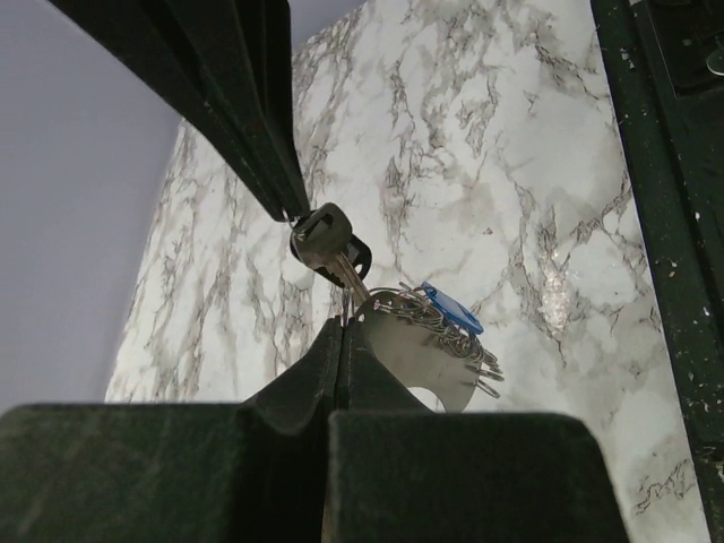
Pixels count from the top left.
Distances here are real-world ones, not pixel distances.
distance pixel 28,117 to pixel 46,373	38.1cm
pixel 506,34 or pixel 29,243 farther away	pixel 29,243
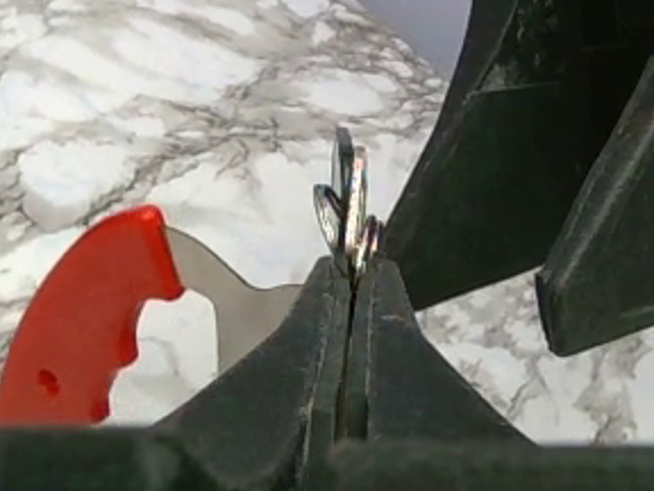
distance pixel 450,37 to pixel 66,403	64.1cm
pixel 66,403 or pixel 1,303 farther away	pixel 1,303
